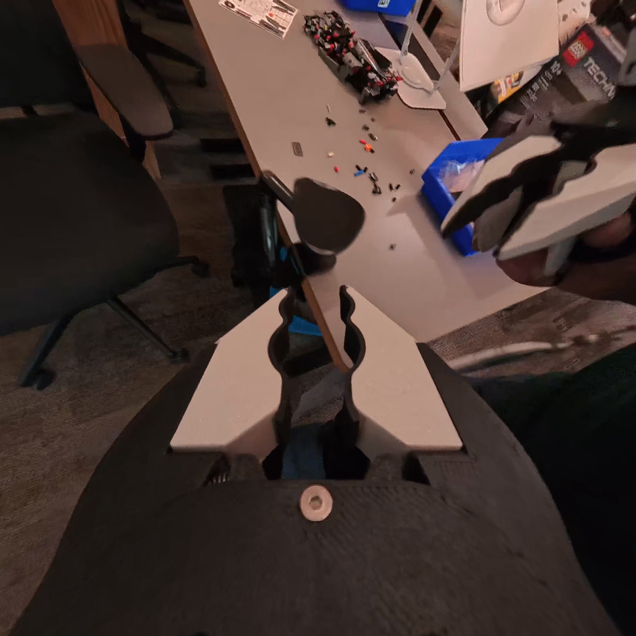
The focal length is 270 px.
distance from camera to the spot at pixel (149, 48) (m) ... 1.358
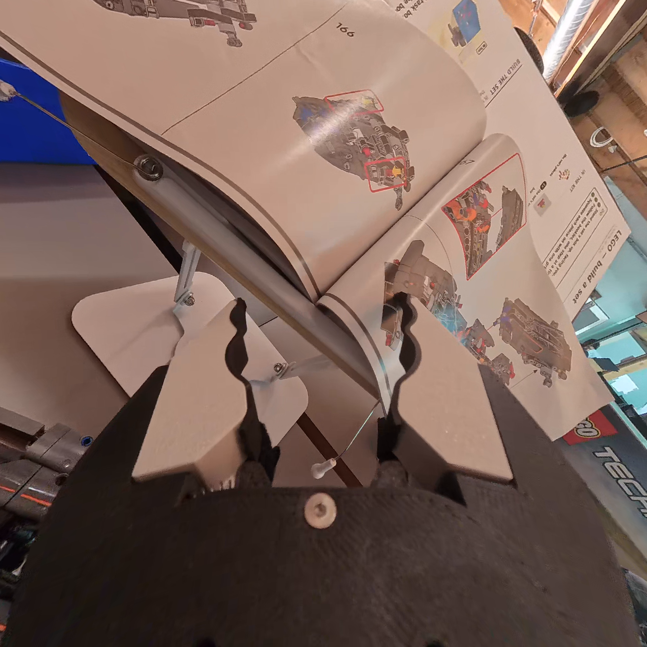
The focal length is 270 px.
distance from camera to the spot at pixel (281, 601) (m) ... 0.040
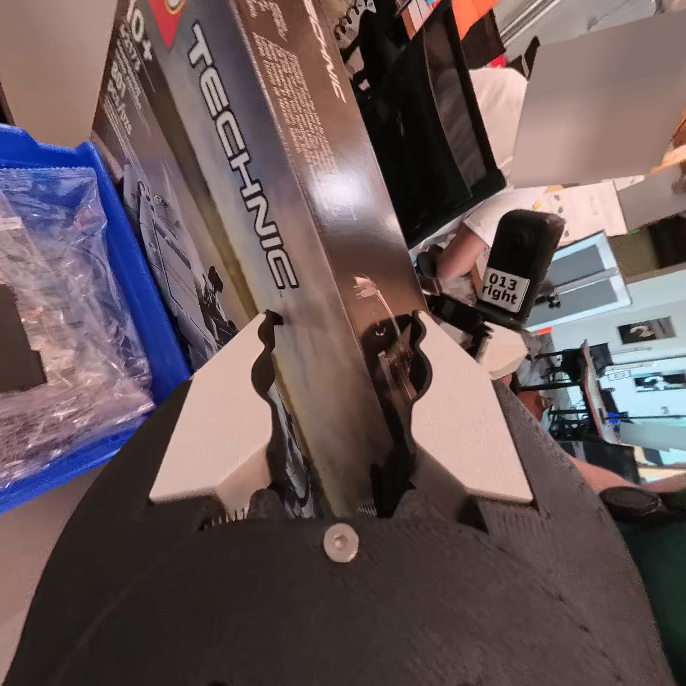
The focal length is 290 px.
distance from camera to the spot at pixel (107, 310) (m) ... 0.227
